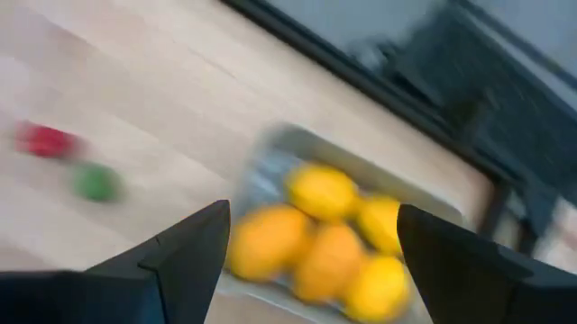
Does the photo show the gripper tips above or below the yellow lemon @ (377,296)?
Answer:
above
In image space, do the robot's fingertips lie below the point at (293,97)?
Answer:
yes
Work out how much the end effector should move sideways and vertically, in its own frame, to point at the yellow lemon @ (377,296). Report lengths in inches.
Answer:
right 2.6 in and down 5.7 in
